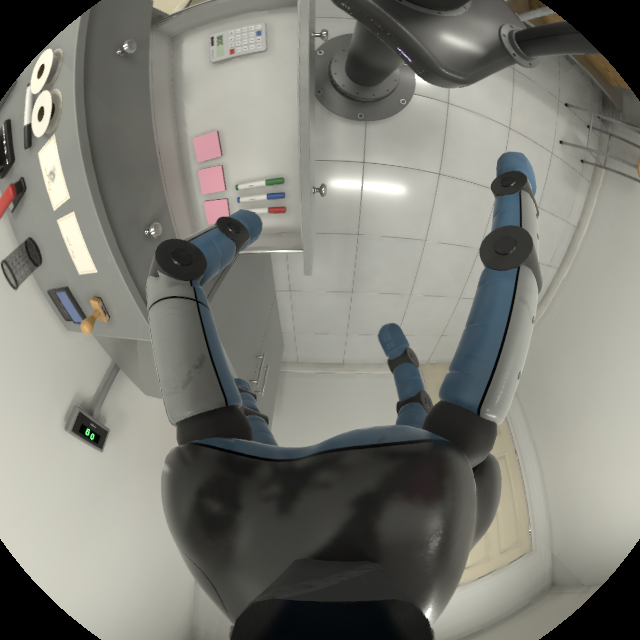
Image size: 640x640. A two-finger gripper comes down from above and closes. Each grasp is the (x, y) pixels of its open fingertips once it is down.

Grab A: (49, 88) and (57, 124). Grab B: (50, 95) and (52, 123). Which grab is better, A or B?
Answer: A

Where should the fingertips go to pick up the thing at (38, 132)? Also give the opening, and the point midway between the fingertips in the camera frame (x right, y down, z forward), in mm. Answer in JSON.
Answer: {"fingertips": [[46, 137], [53, 86]], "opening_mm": 90, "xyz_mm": [-416, -320, 58]}

